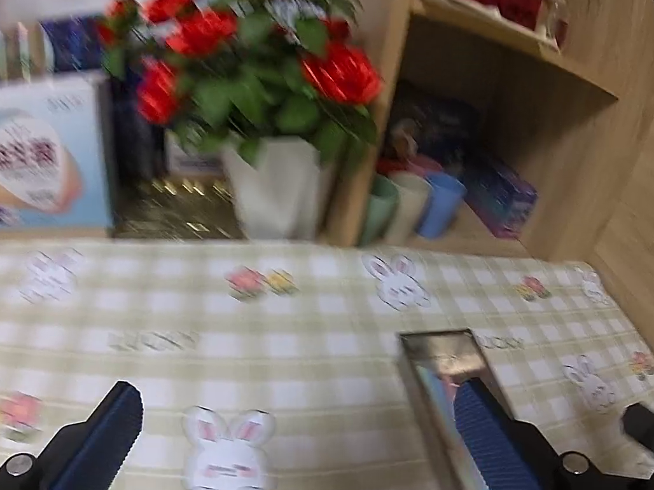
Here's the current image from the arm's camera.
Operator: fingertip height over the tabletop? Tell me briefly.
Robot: To bring its tips level with the tabletop, the hand must descend 21.0 centimeters.
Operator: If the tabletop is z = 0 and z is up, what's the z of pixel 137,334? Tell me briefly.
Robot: Measured up from the tabletop, pixel 137,334 is at 0.0 centimeters.
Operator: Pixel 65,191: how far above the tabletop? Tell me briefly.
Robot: Relative to the tabletop, the height of pixel 65,191 is 4.0 centimeters.
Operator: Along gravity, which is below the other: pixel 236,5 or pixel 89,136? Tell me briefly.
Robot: The one that's lower is pixel 89,136.
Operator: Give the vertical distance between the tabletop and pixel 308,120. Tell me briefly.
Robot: Pixel 308,120 is 19.9 centimeters above the tabletop.
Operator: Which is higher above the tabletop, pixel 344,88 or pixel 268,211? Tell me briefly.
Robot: Of pixel 344,88 and pixel 268,211, pixel 344,88 is higher.
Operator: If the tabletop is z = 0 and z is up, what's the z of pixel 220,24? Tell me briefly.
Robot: Relative to the tabletop, the height of pixel 220,24 is 29.2 centimeters.
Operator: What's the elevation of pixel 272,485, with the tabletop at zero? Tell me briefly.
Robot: Pixel 272,485 is 0.0 centimeters above the tabletop.
